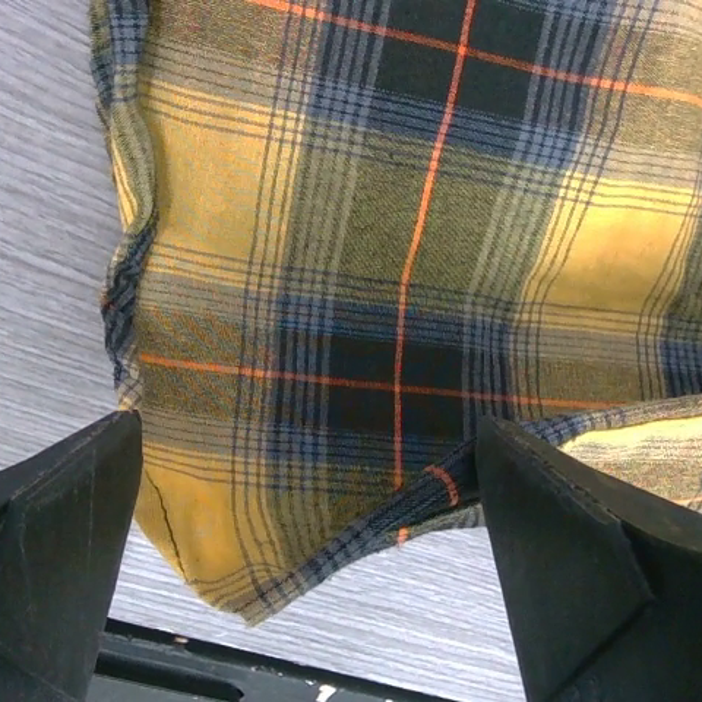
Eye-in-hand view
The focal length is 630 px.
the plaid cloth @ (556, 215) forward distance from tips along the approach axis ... 3.0 inches
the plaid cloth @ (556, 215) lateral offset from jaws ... right by 3.0 inches
